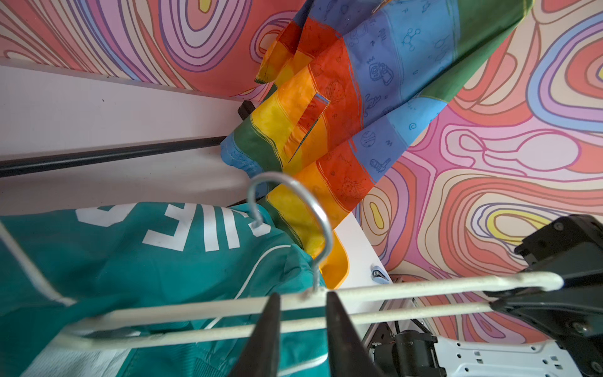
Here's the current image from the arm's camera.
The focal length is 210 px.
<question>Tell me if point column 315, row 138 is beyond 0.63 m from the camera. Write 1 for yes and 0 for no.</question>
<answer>0</answer>
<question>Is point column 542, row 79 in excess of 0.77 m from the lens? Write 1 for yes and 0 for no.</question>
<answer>0</answer>
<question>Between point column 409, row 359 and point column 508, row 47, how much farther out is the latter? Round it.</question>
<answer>0.10 m.</answer>
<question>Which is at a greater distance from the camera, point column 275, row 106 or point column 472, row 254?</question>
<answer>Point column 472, row 254.</answer>
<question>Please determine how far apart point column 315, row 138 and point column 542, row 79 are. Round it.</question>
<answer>0.55 m.</answer>
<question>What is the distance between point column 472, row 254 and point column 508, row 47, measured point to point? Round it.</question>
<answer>0.50 m.</answer>
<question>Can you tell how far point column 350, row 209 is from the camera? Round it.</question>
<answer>0.31 m.</answer>
